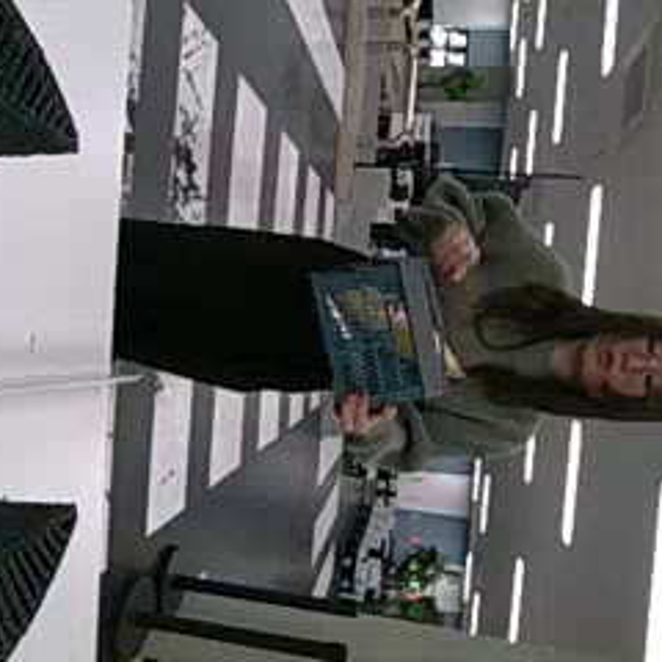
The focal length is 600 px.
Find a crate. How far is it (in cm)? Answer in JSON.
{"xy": [379, 315], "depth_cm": 86.9}
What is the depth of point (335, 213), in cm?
653.6
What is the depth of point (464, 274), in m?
1.101
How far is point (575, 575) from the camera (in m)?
5.706
